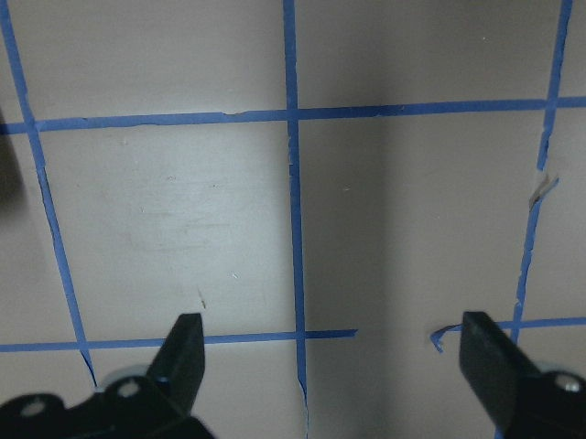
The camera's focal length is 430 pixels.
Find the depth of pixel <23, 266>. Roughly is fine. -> 0.44 m.
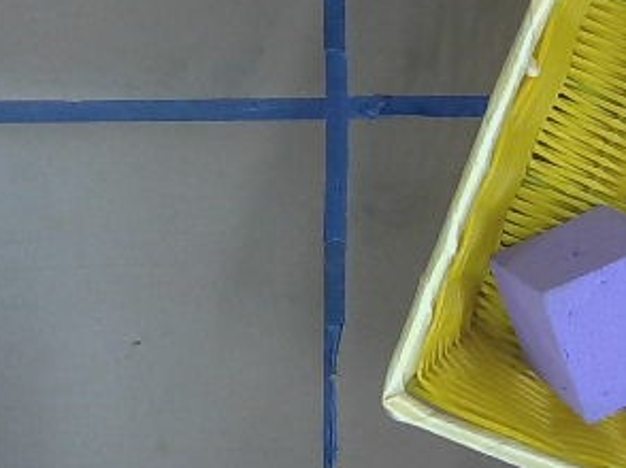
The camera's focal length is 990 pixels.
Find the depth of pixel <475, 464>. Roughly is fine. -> 0.48 m.
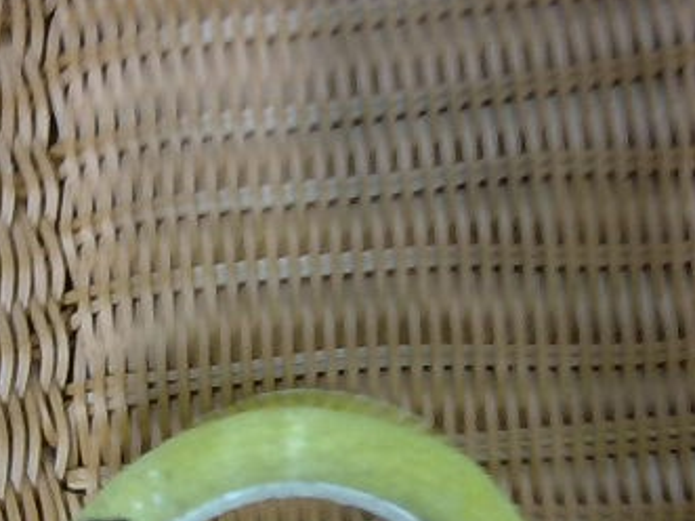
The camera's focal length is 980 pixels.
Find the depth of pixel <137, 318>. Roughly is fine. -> 0.25 m.
